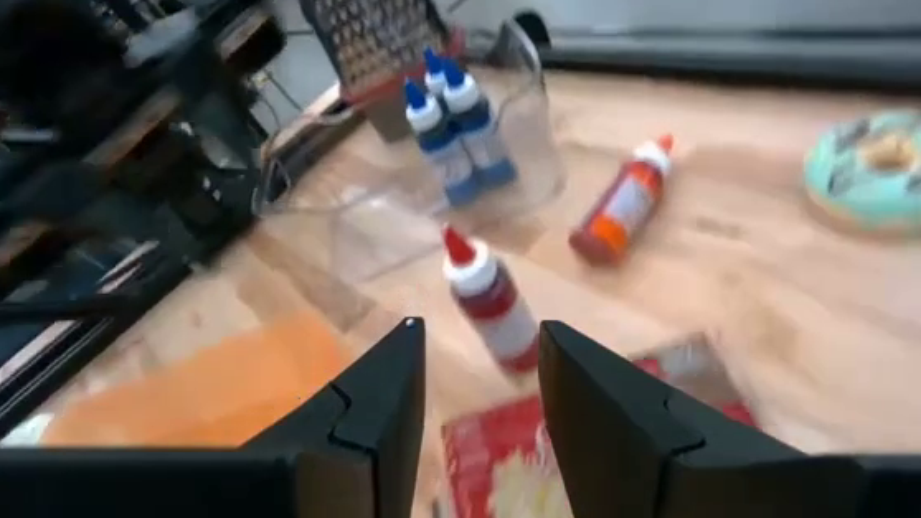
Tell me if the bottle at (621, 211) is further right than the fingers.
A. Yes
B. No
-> A.
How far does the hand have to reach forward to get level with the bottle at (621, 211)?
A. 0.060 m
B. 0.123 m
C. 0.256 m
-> C.
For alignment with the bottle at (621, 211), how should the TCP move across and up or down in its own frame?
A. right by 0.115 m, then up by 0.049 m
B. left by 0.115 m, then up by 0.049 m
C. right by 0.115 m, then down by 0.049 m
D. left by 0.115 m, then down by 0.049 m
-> C.
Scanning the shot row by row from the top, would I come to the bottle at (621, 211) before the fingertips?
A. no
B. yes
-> B.
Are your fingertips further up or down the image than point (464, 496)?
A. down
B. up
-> B.
